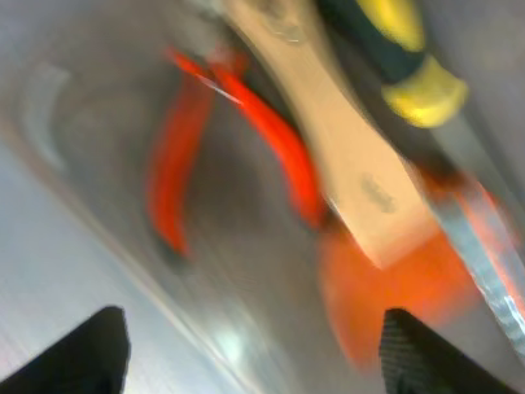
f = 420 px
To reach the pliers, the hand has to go left.
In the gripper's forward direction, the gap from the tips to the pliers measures 101 millimetres.
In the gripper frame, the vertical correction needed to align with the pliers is 35 millimetres up.
